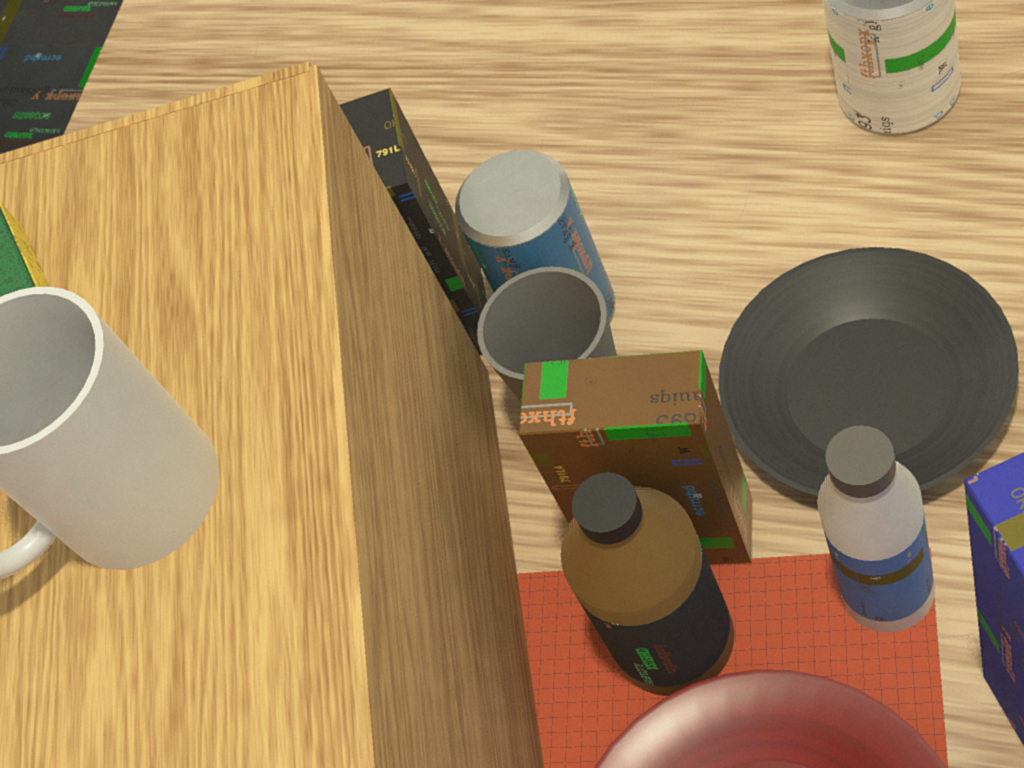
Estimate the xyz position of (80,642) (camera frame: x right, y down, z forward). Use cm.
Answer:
(-16.8, 10.1, 63.9)

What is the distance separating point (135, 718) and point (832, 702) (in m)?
0.365

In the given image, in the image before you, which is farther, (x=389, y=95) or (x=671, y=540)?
(x=389, y=95)

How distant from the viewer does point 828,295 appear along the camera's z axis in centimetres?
94.7

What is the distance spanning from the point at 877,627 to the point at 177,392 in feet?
1.255

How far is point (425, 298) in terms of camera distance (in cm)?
87.1

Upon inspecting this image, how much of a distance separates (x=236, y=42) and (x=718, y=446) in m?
0.580

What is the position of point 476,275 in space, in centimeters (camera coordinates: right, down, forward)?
(-2.2, -6.7, 101.2)

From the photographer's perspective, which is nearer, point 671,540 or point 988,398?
point 671,540

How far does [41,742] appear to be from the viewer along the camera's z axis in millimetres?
621

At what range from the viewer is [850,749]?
81.2cm

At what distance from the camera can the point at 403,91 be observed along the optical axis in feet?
3.737

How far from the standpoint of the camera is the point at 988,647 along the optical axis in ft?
2.520

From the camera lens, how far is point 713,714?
0.836 m

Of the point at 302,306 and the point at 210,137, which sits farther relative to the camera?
the point at 210,137

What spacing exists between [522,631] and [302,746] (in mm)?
316

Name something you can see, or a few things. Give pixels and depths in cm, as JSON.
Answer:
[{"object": "bottle", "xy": [646, 584], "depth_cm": 76.1}, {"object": "can", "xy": [527, 220], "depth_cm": 89.4}]

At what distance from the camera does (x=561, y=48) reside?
44.04 inches
